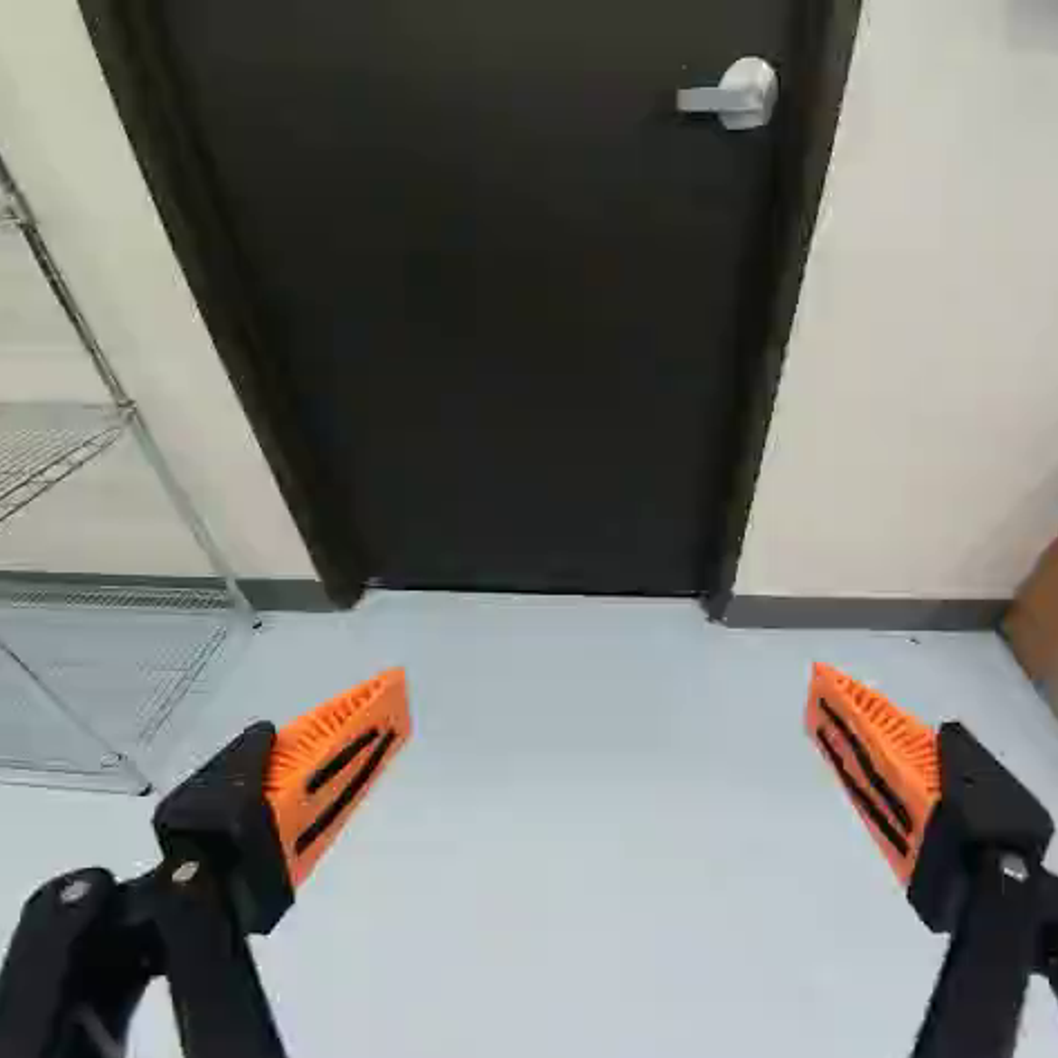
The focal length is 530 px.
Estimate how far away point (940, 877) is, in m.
0.113
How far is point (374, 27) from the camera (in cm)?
74.1
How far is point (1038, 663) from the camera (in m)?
1.185
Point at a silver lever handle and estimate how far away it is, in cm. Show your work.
Pixel: (739, 95)
Opposite edges: (676, 93), (777, 93)
Size in pixels = 777 - 676 = 101 px
Physical size ≈ 14.4 cm
Distance = focal length · physical size / size in pixels = 530 · 14.4 / 101 = 75.6 cm
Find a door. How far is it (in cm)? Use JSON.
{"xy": [484, 294], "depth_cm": 97.3}
